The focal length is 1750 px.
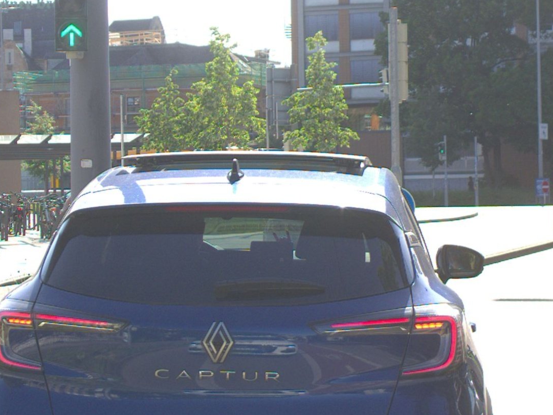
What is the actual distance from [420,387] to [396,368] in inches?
4.0

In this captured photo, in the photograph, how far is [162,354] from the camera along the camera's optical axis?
17.6ft

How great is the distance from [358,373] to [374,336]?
16cm

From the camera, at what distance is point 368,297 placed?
549 cm

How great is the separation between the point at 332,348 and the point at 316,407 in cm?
19

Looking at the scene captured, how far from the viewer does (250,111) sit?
51.8 meters

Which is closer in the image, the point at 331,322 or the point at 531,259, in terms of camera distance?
the point at 331,322

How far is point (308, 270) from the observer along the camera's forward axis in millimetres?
5497

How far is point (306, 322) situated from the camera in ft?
17.8

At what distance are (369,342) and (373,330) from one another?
6cm

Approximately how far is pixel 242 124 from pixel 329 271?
4678cm

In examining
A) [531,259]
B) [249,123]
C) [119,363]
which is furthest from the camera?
[249,123]

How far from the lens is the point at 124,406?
5372 mm

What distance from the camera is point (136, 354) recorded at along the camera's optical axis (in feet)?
17.7

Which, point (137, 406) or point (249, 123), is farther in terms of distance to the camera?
point (249, 123)

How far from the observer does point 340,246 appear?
18.5 feet

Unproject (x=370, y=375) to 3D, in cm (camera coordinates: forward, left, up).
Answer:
(540, -29, -51)

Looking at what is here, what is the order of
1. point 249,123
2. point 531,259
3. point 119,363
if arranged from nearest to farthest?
point 119,363 → point 531,259 → point 249,123

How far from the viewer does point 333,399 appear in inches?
210

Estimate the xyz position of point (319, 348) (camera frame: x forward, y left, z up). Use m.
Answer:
(5.35, -0.13, -0.43)

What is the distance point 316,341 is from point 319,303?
12cm

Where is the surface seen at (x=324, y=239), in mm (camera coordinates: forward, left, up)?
(5657, -152, -103)
